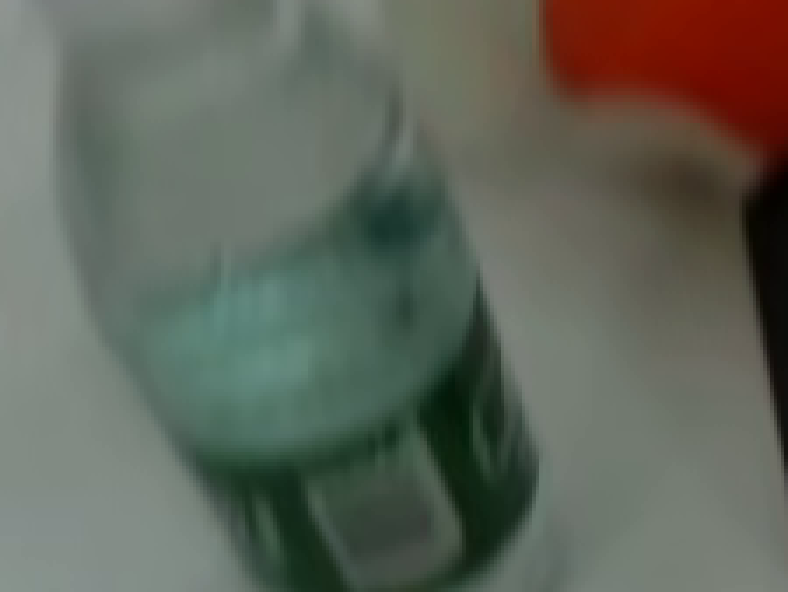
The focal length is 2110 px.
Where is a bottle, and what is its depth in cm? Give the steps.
Location: (271, 253)
Endpoints: (98, 321), (427, 157)
Apparent size = √((427 − 98)² + (321 − 157)²) = 368 px
Real size ≈ 5.5 cm
Depth = focal length × real size ÷ apparent size = 2110 × 5.5 ÷ 368 = 31.5 cm
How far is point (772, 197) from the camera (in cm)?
29.9
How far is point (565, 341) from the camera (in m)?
0.434
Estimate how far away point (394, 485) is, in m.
0.337
